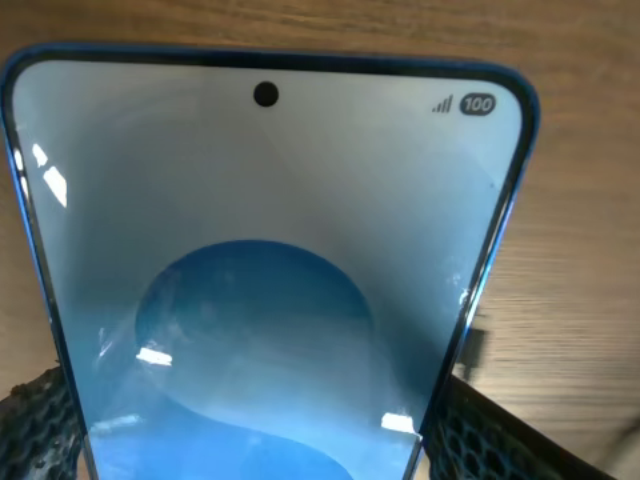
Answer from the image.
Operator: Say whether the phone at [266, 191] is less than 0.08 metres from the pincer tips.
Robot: Yes.
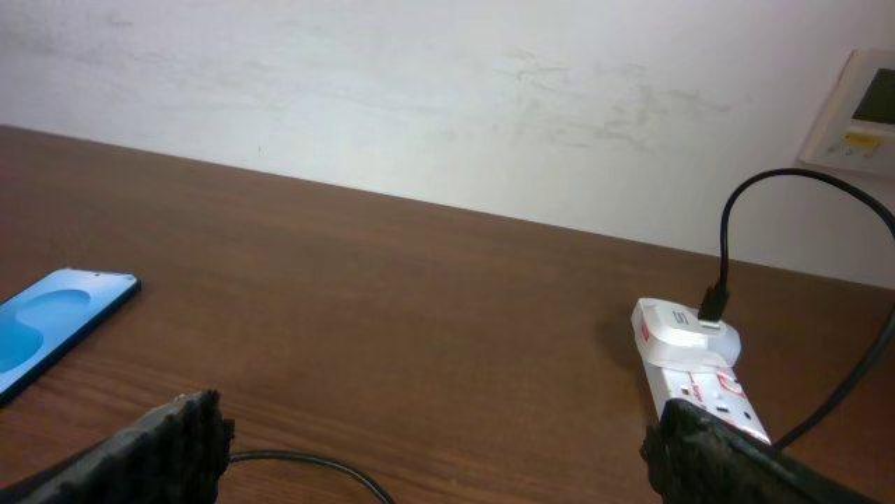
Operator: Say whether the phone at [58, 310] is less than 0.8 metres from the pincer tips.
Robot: Yes.
